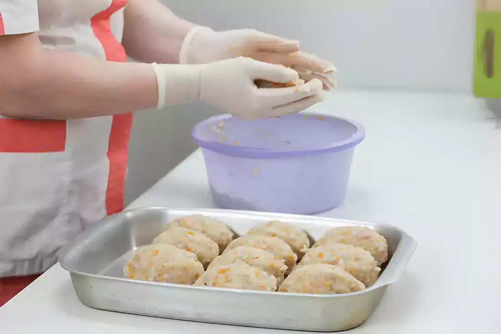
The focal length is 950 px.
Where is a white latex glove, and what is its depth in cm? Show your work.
Pixel: (236, 86)
Edge pixels: (158, 80), (321, 97)
Span in the image = sqrt((321 - 158)^2 + (97 - 80)^2) = 164 px
True span ≈ 22.8 cm
Depth = focal length * true span / span in the image = 950 * 22.8 / 164 = 132.1 cm
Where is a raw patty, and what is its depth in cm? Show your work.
Pixel: (320, 280)
Edge pixels: (284, 280), (362, 283)
Span in the image = sqrt((362 - 284)^2 + (283 - 280)^2) = 78 px
True span ≈ 8.7 cm
Depth = focal length * true span / span in the image = 950 * 8.7 / 78 = 106.0 cm
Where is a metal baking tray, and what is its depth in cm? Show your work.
Pixel: (218, 302)
Edge pixels: (60, 262), (394, 282)
Span in the image = sqrt((394 - 60)^2 + (282 - 262)^2) = 335 px
True span ≈ 36.9 cm
Depth = focal length * true span / span in the image = 950 * 36.9 / 335 = 104.6 cm
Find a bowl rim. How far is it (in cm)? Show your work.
Pixel: (269, 152)
Edge pixels: (196, 143), (362, 140)
Span in the image = sqrt((362 - 196)^2 + (143 - 140)^2) = 166 px
True span ≈ 23.1 cm
Depth = focal length * true span / span in the image = 950 * 23.1 / 166 = 132.2 cm
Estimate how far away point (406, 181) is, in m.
1.459
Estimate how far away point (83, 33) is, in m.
1.338
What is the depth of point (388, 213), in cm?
133.3
